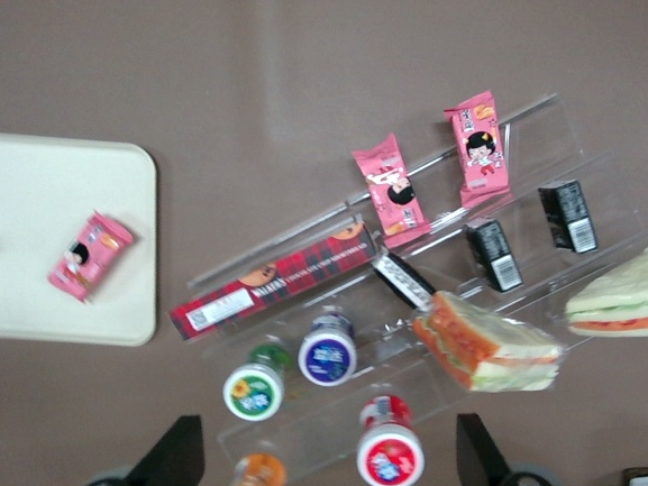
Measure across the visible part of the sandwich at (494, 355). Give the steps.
True size ≈ 15.1 cm
Edge pixels: (413, 322), (552, 380)
Apparent size = √((552 - 413)² + (380 - 322)²) = 151 px
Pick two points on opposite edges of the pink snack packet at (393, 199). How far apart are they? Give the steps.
True size ≈ 11.6 cm
Edge pixels: (373, 149), (410, 240)
Apparent size = √((410 - 373)² + (240 - 149)²) = 98 px
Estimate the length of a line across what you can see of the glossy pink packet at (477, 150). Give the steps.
True size ≈ 11.8 cm
Edge pixels: (468, 99), (486, 199)
Apparent size = √((486 - 468)² + (199 - 99)²) = 102 px
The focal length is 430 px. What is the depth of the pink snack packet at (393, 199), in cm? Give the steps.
Depth = focal length × true size / apparent size = 430 × 11.6 / 98 = 50.9 cm
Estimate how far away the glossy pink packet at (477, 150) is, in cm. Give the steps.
Depth = focal length × true size / apparent size = 430 × 11.8 / 102 = 49.7 cm
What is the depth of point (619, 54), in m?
0.542
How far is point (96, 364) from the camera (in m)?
0.599
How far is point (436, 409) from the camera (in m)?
0.609
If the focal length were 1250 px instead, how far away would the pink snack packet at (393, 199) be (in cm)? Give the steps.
Depth = focal length × true size / apparent size = 1250 × 11.6 / 98 = 148.0 cm
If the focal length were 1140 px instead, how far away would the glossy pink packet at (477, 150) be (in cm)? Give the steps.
Depth = focal length × true size / apparent size = 1140 × 11.8 / 102 = 131.9 cm
